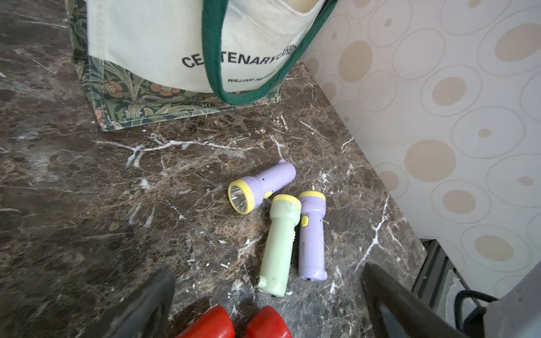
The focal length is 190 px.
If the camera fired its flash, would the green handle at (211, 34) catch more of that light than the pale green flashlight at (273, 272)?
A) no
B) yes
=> B)
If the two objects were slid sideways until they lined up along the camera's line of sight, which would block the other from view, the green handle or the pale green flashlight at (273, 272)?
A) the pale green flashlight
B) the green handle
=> B)
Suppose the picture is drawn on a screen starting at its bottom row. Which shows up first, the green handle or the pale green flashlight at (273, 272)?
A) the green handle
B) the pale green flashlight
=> B)
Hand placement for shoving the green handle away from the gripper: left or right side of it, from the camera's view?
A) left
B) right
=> B)
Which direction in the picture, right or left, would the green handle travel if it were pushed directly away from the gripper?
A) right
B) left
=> B)
